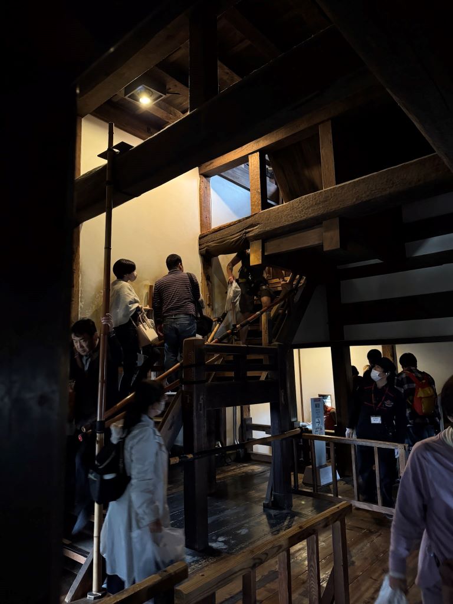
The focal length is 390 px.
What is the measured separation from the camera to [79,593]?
3.55 meters

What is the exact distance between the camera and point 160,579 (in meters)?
1.60

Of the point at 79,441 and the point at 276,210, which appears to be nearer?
the point at 79,441

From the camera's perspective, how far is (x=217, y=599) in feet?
11.3

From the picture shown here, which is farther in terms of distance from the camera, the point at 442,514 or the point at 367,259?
the point at 367,259

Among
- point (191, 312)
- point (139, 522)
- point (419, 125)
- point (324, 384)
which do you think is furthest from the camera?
point (324, 384)

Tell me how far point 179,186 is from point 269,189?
3.42 meters

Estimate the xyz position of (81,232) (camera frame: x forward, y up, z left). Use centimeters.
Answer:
(594, 104, 218)

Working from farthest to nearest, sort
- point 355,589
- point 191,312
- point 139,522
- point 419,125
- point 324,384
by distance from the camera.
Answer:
point 324,384, point 191,312, point 355,589, point 139,522, point 419,125

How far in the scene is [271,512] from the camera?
5152mm

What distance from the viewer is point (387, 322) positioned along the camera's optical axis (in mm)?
6836

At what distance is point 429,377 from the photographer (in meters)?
5.79

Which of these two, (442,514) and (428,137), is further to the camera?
(428,137)

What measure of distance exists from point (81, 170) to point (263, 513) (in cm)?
557

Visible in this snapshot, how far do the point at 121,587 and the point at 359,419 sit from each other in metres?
3.92

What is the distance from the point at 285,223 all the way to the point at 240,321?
1979 mm

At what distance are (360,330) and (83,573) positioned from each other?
18.2 feet

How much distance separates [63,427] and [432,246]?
6.61m

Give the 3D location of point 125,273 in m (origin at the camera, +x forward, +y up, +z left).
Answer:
(4.70, 0.33, 1.20)

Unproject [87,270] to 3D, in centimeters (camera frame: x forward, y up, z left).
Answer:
(594, 48, 210)

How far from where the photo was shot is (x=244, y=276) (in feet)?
24.3

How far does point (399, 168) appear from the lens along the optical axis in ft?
14.5

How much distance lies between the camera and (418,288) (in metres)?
6.50
